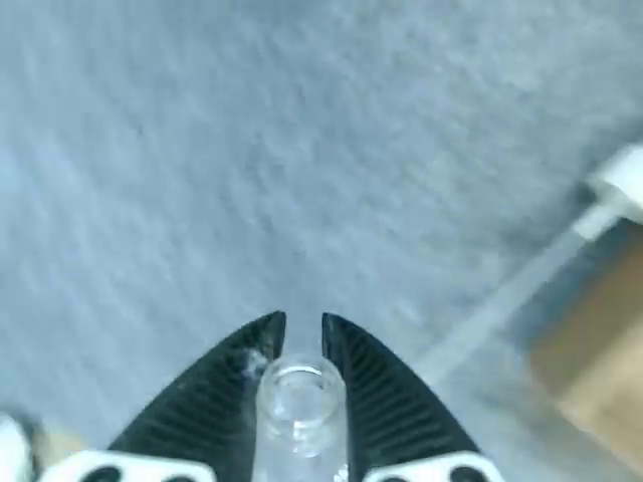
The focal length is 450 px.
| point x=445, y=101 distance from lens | 17.1 cm |
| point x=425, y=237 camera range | 18.2 cm |
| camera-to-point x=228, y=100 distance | 17.5 cm |
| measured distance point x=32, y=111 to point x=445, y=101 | 16.2 cm |
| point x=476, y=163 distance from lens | 17.5 cm |
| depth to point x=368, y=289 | 18.6 cm |
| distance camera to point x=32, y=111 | 18.1 cm |
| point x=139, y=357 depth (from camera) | 19.9 cm |
